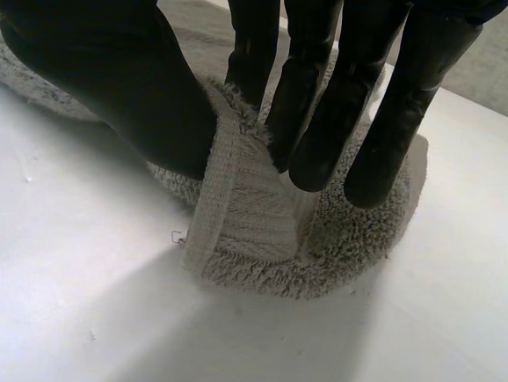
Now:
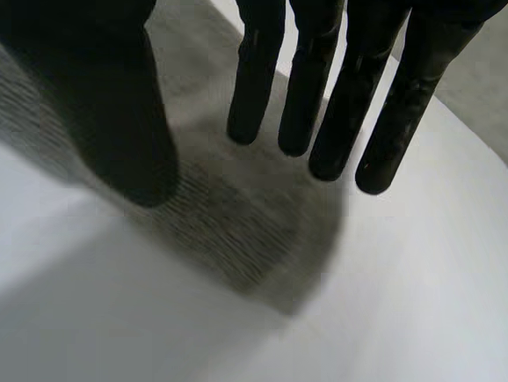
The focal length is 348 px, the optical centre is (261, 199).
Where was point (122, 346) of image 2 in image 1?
out of view
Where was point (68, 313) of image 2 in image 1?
out of view
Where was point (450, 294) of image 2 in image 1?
out of view
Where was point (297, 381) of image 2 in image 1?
out of view
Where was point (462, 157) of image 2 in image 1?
out of view
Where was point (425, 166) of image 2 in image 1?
out of view
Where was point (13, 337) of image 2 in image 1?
out of view
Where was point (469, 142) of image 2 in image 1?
out of view
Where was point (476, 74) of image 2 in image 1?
out of view
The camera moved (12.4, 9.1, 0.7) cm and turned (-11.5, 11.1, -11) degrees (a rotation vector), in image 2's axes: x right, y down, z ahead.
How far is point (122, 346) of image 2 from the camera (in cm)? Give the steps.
In image 1: out of view, so can't triangulate
Depth by eye ≈ 14.0 cm
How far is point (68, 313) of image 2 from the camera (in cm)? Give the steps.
In image 1: out of view, so can't triangulate
Depth by eye ≈ 13.5 cm
